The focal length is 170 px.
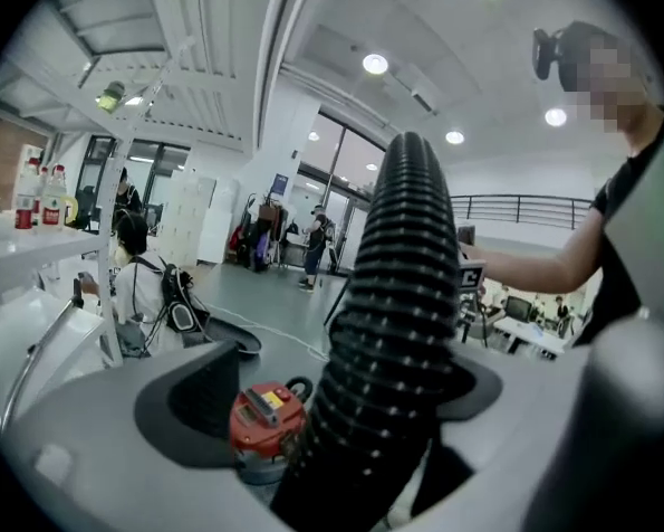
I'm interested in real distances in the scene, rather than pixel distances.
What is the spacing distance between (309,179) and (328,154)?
98.1cm

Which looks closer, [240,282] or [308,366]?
[308,366]

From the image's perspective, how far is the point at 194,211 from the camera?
8.748ft

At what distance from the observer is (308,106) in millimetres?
3374

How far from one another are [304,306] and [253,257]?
170.6 centimetres

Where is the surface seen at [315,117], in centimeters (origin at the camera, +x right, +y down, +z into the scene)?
(-43.2, -392.8, 354.7)

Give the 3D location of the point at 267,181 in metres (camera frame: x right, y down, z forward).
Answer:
(-1.505, -1.958, 3.492)

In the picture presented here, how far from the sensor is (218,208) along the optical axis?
2913 mm

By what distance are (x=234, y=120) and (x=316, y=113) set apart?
2375mm

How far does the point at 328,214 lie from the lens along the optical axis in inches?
186.65

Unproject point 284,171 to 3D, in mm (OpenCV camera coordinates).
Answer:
(-1150, -2265, 3608)

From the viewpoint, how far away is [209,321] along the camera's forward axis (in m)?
1.006

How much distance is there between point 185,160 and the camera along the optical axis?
110.27 inches

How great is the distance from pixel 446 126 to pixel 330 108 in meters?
3.630

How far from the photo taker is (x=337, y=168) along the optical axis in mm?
4500

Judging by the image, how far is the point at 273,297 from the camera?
2.282 meters

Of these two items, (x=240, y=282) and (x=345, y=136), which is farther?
(x=345, y=136)

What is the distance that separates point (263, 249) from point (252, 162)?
6.808 ft

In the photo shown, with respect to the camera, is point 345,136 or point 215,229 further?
point 345,136

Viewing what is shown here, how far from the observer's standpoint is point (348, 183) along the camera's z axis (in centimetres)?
472.4

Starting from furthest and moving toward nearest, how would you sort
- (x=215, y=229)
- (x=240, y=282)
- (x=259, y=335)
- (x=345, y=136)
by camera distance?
(x=345, y=136) → (x=215, y=229) → (x=240, y=282) → (x=259, y=335)

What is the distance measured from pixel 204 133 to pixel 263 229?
2.689m

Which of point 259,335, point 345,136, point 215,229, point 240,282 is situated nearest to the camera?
point 259,335
